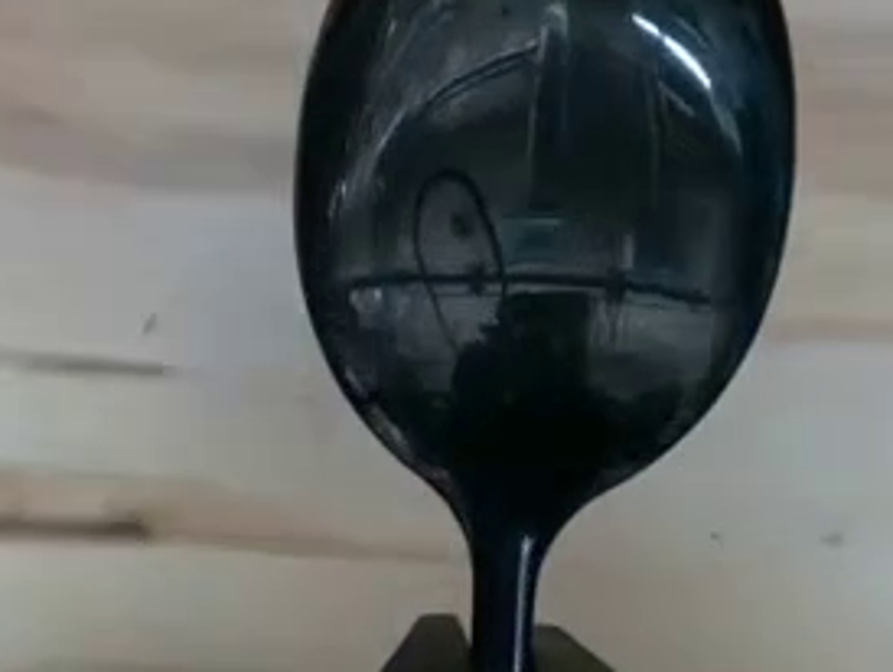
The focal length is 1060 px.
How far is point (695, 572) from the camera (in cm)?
13.5
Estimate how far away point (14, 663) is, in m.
0.14
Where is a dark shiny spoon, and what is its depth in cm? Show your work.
Pixel: (545, 138)
Edge pixels: (330, 358), (741, 358)
Size in the image = 741 - 330 = 411 px
True size ≈ 3.6 cm
Depth = focal length · true size / size in the image = 1060 · 3.6 / 411 = 9.3 cm
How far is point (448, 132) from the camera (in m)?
0.09
